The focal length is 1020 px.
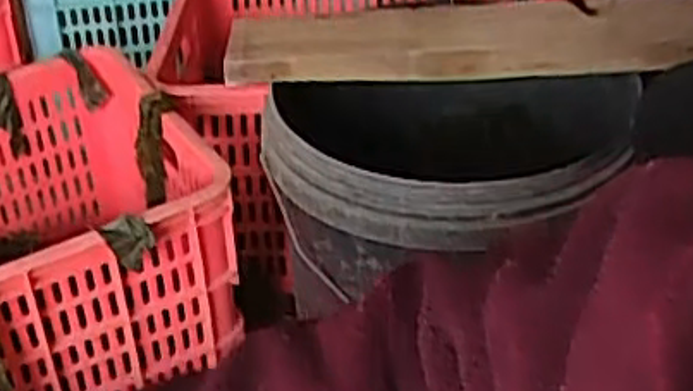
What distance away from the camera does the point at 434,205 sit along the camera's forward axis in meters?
0.82

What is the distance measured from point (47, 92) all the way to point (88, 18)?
0.39 m

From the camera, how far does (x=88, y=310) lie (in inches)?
38.46

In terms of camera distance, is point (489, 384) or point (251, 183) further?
point (251, 183)

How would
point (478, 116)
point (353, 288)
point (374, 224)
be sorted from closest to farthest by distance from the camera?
point (374, 224)
point (353, 288)
point (478, 116)

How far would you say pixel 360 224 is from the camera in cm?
84.1

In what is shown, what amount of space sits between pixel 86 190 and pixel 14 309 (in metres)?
0.45

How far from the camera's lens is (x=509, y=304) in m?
0.31

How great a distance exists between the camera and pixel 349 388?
0.32 meters

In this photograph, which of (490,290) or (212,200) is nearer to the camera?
(490,290)

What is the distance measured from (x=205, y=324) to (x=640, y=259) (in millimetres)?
843

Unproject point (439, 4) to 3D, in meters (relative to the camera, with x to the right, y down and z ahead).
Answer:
(0.093, -0.194, 1.074)

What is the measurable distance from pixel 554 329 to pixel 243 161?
0.97 metres

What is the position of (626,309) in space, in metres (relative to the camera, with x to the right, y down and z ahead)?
(0.071, 0.029, 0.271)

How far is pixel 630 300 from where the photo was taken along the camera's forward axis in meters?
0.27

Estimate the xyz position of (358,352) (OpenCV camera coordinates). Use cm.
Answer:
(0.4, 5.0, 32.9)

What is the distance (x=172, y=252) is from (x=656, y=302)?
2.579ft

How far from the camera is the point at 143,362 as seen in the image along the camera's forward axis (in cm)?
104.9

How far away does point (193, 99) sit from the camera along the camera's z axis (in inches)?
46.08

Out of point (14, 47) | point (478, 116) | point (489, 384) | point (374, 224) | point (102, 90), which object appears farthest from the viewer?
point (14, 47)

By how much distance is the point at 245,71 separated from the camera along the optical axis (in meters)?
0.94

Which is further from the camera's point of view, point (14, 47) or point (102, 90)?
point (14, 47)

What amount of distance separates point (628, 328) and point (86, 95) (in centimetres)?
108.7
